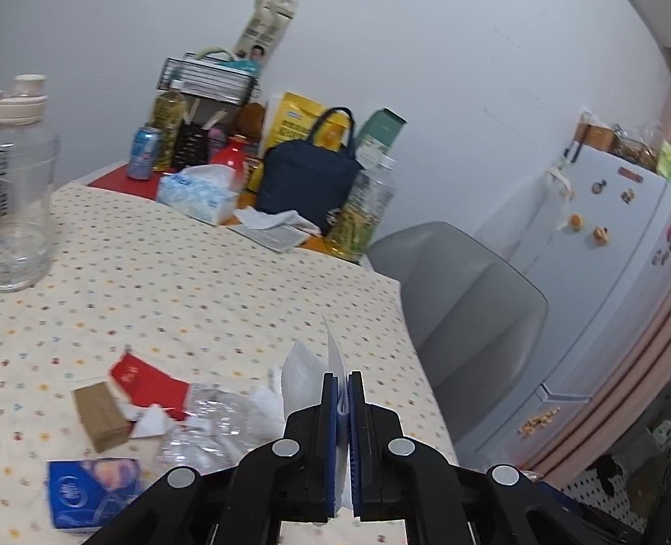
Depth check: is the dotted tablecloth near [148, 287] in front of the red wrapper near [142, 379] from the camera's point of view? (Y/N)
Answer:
N
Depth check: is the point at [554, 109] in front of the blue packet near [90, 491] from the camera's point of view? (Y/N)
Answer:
N
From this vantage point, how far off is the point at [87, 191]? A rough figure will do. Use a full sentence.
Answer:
The point at [87, 191] appears at a camera distance of 0.49m.
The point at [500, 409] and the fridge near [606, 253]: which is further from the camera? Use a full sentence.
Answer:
Of the point at [500, 409] and the fridge near [606, 253], the more distant from the viewpoint is the point at [500, 409].
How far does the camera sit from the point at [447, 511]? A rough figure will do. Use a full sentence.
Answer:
Relative to the camera, the point at [447, 511] sits at a depth of 0.05m.
